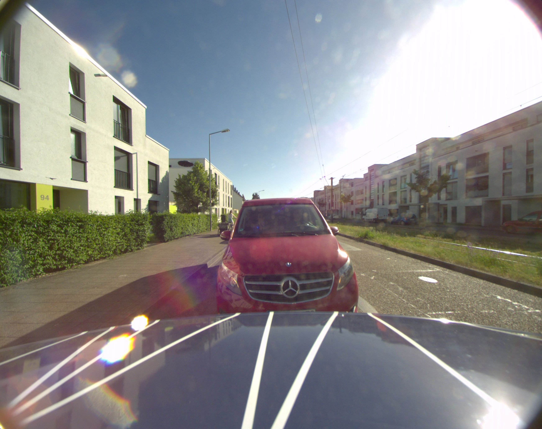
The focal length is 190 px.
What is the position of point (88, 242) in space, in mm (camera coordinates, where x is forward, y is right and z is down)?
(5430, -5240, 720)

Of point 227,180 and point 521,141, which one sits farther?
point 227,180

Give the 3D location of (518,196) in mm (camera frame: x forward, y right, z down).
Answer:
(19427, 25132, -2042)

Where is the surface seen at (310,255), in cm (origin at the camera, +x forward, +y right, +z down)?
(257, 52, 53)

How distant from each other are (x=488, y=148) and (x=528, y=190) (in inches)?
247

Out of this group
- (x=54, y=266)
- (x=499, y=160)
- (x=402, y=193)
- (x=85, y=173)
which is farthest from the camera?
(x=402, y=193)

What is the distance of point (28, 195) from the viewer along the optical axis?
7075mm

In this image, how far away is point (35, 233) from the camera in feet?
13.8

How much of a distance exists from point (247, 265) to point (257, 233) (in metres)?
1.87

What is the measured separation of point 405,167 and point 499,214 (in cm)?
1680

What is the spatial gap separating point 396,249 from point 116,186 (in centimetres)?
1471

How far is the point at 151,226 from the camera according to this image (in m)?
9.37

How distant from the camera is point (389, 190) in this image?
3999cm

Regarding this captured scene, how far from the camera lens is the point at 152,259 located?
6.70 metres

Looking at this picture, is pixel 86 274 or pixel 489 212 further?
pixel 489 212

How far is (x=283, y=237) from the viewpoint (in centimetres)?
338

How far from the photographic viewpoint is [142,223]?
7.58 m

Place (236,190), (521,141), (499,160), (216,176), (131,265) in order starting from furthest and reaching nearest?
(236,190) > (216,176) > (499,160) > (521,141) > (131,265)

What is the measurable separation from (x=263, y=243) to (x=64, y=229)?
543cm

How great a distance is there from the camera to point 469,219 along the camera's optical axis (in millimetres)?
24214

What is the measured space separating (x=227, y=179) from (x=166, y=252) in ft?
110

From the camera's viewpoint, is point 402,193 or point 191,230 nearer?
point 191,230

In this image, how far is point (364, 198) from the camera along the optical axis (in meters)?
53.1
